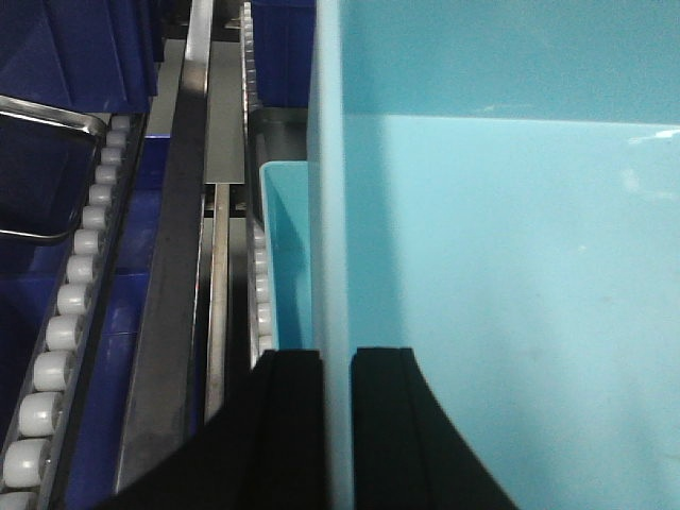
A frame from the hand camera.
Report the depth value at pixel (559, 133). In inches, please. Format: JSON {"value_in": 9.3}
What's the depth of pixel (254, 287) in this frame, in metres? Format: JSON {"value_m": 0.454}
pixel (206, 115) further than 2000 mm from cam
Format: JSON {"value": false}
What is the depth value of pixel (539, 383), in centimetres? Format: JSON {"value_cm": 20.1}
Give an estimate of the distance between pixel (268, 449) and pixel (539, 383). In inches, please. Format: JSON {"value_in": 6.0}
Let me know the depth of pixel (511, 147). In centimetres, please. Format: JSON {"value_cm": 23.0}
